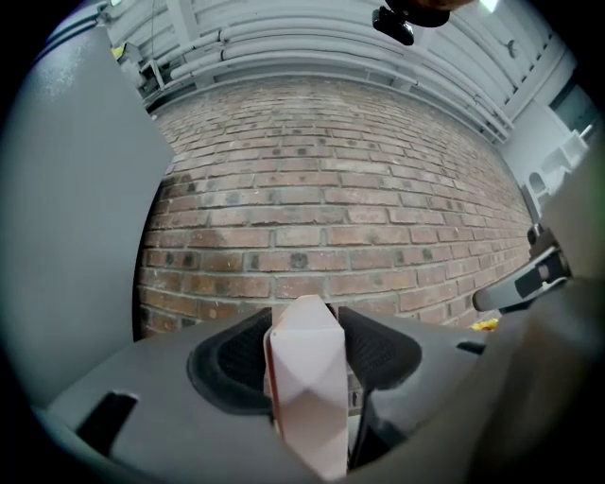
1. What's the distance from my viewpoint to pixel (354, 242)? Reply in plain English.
337 mm, roughly.
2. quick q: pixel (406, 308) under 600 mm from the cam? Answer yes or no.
yes
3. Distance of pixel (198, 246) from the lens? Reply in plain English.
322 mm or so.
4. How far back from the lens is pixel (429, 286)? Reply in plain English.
Maybe 305 mm.
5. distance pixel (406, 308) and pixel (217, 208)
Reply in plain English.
Looks like 561 mm.
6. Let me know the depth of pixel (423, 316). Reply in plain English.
It's roughly 282 mm from the lens.
